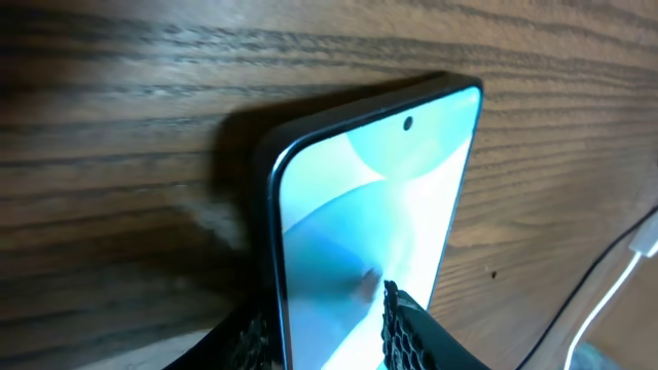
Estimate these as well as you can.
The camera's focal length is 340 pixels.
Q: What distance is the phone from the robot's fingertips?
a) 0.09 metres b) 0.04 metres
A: b
